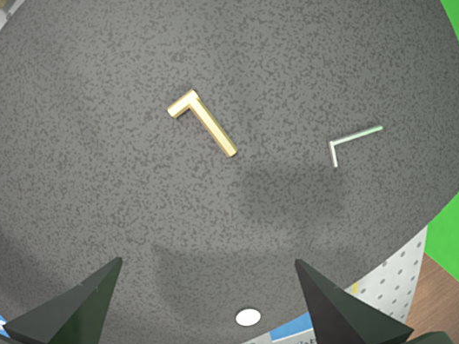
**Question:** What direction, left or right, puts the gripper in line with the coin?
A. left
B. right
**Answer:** B.

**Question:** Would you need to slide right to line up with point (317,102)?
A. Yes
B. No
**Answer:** A.

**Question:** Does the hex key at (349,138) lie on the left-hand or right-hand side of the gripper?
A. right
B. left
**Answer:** A.

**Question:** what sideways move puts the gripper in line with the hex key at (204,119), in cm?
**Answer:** left 0.2 cm

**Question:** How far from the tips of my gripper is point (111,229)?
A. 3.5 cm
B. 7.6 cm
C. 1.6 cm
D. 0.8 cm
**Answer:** B.

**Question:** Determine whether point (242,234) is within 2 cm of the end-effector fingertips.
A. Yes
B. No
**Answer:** B.

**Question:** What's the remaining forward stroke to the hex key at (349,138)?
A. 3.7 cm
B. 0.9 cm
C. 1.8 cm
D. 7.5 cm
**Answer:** A.

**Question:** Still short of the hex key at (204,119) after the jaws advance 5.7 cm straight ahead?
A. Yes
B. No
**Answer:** B.

